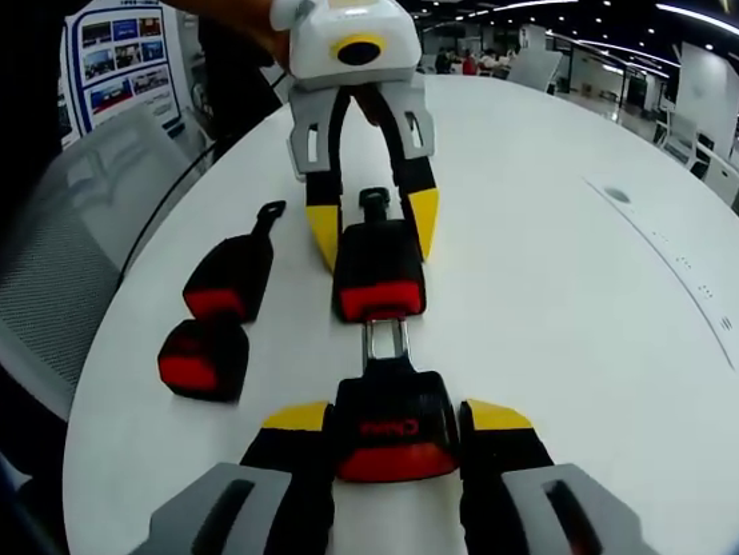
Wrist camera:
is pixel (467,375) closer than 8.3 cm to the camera no
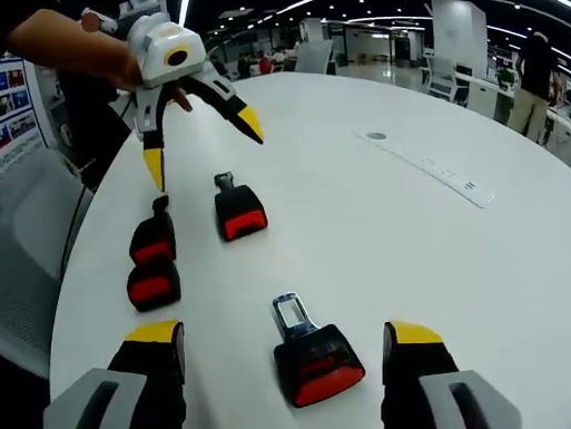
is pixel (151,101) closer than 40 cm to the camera yes
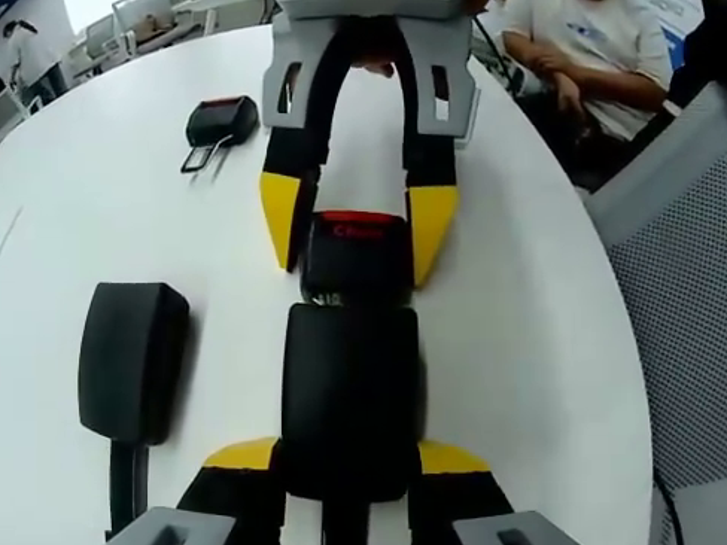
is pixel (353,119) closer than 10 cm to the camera no
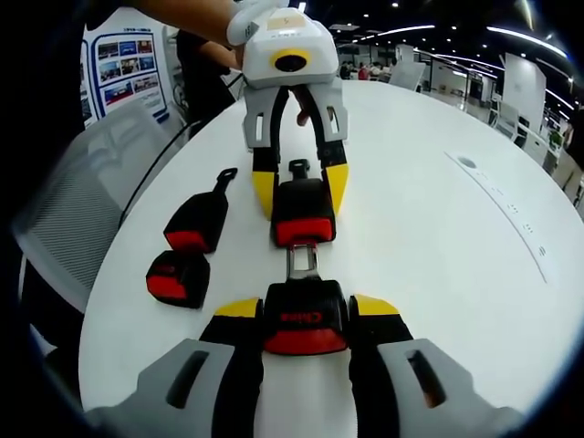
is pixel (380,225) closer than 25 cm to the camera yes
